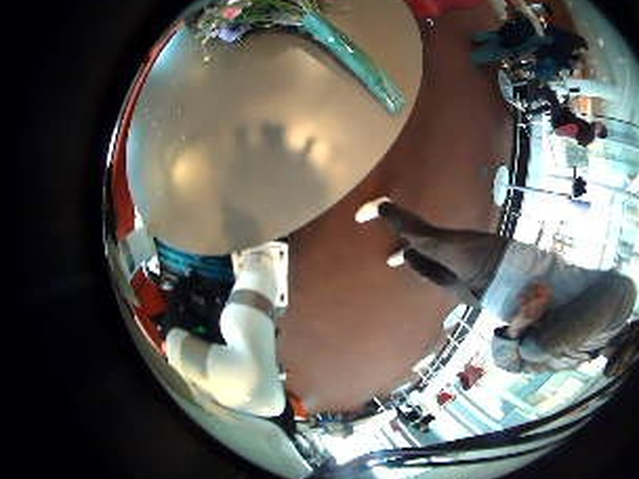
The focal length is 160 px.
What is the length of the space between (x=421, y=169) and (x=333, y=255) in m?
0.981

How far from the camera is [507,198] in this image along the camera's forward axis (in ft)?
3.787

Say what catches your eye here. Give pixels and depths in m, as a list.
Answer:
- tabletop (278, 143): 0.252 m

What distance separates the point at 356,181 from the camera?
11.03 inches

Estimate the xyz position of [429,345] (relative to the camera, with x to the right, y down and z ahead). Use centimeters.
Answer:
(173.3, 209.7, 217.6)

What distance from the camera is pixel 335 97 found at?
217mm

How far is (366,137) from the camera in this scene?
247 millimetres

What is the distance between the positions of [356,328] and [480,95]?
9.893ft

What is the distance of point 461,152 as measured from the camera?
909 millimetres

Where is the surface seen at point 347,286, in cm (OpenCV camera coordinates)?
(21.8, 40.2, 133.8)

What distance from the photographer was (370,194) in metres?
1.040

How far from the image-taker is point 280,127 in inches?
9.44

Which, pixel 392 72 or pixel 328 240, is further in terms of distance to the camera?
pixel 328 240

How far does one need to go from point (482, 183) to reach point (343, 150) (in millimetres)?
2000

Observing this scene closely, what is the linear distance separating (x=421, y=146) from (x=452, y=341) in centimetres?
352.7

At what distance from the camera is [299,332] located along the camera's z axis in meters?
1.483

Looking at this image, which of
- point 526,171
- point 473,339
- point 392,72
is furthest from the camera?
point 473,339

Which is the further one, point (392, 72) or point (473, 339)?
point (473, 339)
